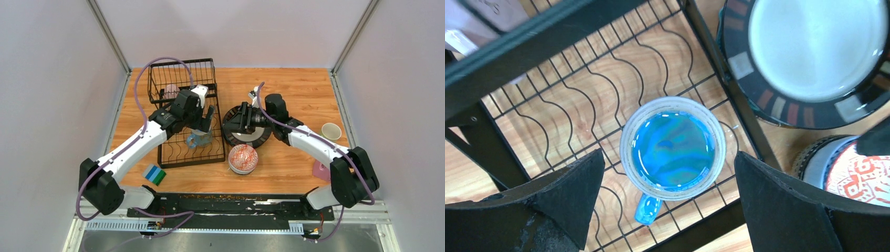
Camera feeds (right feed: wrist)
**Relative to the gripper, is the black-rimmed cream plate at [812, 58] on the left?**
no

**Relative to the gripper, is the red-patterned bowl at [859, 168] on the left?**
no

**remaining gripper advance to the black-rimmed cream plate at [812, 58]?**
Around 15.2 cm to go.

